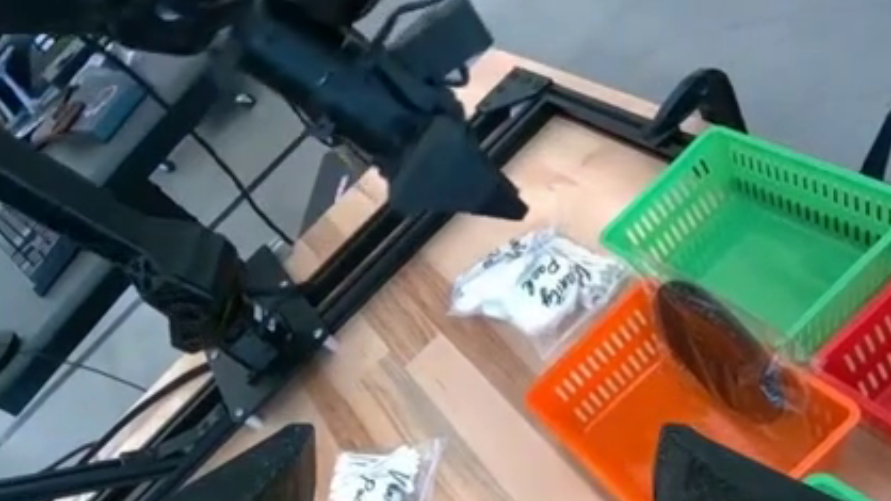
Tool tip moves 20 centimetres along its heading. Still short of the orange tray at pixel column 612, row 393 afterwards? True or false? True.
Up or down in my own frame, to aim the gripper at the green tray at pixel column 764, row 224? Down.
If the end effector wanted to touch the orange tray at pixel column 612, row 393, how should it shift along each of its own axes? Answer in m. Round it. Right by 0.12 metres, down by 0.14 metres, forward by 0.32 metres.
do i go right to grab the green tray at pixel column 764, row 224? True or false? True.
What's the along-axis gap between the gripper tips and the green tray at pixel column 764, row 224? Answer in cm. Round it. 37 centimetres.
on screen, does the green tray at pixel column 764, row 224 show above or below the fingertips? Above.
